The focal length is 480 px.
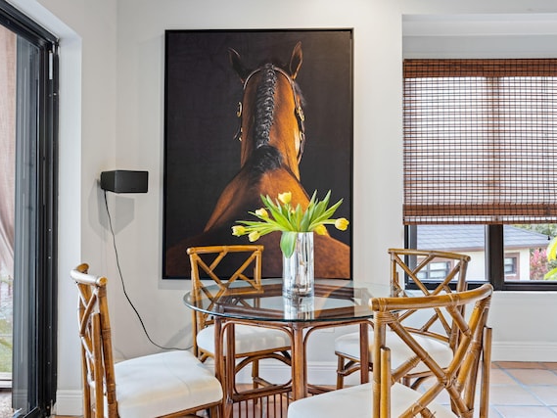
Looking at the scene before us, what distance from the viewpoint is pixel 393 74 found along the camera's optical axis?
3.12 metres

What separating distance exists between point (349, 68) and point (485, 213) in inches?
57.1

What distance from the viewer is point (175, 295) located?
10.3ft

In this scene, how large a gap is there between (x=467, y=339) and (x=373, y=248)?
170 cm

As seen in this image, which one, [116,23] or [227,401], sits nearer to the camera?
[227,401]

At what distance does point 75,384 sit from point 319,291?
1465 millimetres

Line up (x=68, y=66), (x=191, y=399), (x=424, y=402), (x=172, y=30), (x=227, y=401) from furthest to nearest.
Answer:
(x=172, y=30) → (x=68, y=66) → (x=227, y=401) → (x=191, y=399) → (x=424, y=402)

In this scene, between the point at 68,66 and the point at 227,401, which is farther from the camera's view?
the point at 68,66

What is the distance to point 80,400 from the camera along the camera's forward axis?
265 centimetres

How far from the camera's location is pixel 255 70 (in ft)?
10.2

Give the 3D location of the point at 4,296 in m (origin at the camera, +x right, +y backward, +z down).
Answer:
(-1.29, -2.24, 0.41)

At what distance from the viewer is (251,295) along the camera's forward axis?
222cm

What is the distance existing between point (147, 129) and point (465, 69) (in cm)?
231

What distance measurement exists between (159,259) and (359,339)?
4.84 ft

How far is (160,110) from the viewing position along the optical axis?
3.14 m

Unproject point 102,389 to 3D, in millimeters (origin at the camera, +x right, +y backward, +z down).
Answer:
(-615, -1667, 628)

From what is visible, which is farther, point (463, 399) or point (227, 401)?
point (227, 401)

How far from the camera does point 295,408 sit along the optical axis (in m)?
1.64

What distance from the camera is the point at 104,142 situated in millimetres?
2943

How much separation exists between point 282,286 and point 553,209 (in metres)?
2.26

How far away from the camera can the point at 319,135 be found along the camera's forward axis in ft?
10.1

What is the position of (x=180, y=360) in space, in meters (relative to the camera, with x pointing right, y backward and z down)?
(-0.42, -2.06, 0.65)

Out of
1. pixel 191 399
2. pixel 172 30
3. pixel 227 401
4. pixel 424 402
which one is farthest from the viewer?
pixel 172 30
